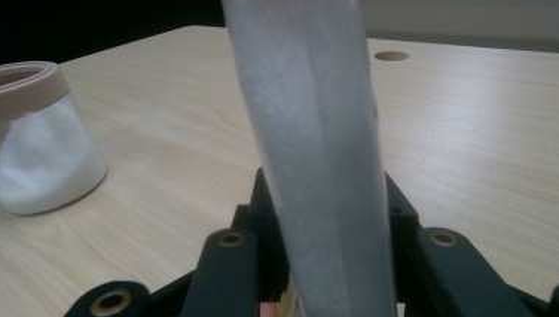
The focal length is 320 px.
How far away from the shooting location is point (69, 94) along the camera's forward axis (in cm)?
23.8

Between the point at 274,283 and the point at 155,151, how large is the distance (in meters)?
0.260

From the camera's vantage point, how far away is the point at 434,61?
16.69 inches

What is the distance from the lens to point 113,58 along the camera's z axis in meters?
0.597

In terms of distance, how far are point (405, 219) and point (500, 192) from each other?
181 millimetres

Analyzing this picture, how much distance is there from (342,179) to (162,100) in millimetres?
387

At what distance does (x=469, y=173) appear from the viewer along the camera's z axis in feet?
0.762

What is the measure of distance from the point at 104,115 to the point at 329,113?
0.398m

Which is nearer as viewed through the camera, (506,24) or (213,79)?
(213,79)

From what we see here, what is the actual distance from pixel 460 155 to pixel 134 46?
2.062 ft

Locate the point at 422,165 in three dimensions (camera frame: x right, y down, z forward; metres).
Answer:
(0.110, 0.006, 0.245)

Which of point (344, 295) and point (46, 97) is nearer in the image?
point (344, 295)

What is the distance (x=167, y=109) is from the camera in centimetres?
38.3

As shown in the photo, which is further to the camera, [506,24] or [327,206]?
[506,24]

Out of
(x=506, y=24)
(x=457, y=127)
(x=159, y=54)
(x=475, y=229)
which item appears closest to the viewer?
(x=475, y=229)

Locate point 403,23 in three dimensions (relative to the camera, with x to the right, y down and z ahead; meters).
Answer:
(0.470, -0.512, 1.216)

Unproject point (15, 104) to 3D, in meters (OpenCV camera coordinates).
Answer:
(-0.164, -0.033, 0.204)

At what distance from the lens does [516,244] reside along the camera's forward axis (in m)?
0.177

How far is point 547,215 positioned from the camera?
0.193 m

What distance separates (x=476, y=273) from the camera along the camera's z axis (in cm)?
6.0

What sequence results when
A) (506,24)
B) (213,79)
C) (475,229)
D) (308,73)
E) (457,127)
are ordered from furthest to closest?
(506,24) → (213,79) → (457,127) → (475,229) → (308,73)

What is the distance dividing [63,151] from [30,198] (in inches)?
1.61

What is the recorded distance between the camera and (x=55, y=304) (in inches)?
7.06
